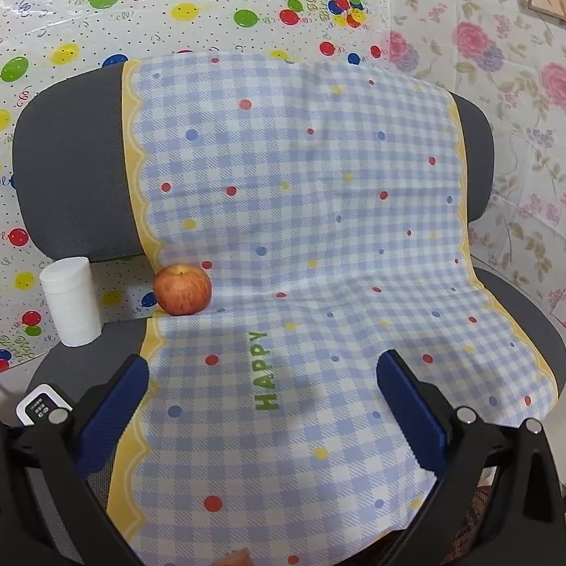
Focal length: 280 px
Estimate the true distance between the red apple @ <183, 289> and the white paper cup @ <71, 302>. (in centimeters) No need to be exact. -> 15 cm.
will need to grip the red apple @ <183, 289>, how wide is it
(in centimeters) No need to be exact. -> 8 cm.
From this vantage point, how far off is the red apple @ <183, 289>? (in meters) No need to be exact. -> 0.36 m.
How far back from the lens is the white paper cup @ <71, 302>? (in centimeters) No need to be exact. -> 29 cm.
